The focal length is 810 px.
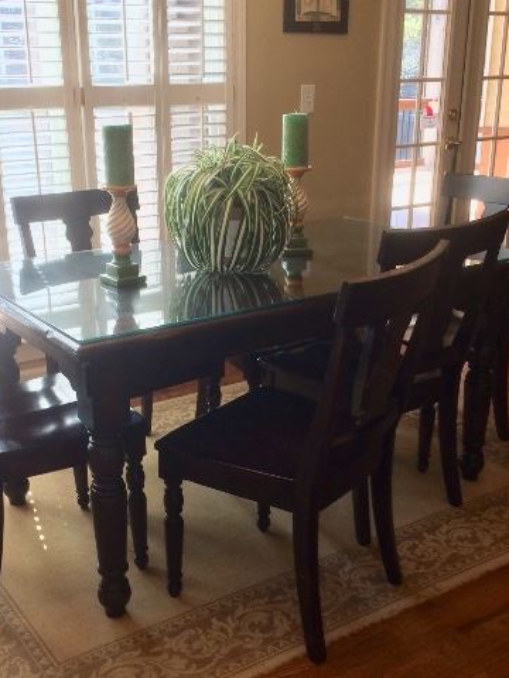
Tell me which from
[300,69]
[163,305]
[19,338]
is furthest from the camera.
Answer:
[300,69]

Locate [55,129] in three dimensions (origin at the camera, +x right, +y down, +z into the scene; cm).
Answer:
(-78, -82, 320)

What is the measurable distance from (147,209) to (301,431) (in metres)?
1.84

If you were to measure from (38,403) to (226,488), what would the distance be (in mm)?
593

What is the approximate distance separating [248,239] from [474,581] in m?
1.08

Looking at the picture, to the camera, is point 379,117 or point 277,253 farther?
point 379,117

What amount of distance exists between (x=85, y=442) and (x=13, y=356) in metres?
0.46

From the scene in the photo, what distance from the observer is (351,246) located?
2.58 metres

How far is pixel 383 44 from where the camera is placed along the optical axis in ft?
13.1

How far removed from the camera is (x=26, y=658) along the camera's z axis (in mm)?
1812

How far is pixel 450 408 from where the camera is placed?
242 cm

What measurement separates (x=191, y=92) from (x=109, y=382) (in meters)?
2.11

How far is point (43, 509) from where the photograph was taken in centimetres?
247

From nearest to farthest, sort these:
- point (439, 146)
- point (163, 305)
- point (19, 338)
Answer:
point (163, 305), point (19, 338), point (439, 146)

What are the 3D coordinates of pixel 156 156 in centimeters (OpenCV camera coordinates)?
(-42, -78, 348)

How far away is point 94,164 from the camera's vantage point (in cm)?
330

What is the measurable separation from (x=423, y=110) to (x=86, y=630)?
11.1 ft

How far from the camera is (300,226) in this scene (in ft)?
8.35

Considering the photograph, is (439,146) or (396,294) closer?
(396,294)

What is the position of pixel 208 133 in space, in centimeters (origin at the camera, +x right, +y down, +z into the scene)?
(-20, -90, 360)

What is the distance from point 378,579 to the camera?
2.15 meters

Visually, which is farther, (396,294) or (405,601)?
(405,601)

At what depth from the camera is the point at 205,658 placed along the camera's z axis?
1.83m
